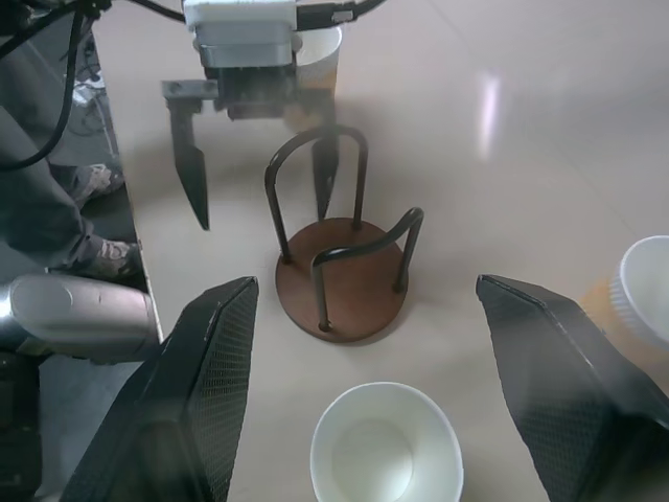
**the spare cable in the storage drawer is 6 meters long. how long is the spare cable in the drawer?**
the spare cable is 6 meters long.

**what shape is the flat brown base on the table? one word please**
round

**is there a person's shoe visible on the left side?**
yes, there is

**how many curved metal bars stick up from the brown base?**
two bars

**From where this photo was taken, how far away is the surface at (x=247, y=204), in centimeters? A rough figure will do.**
around 36 centimeters

**Identify the one closer to the camera: the surface at (x=390, y=190) or the surface at (x=326, y=317).**
the surface at (x=326, y=317)

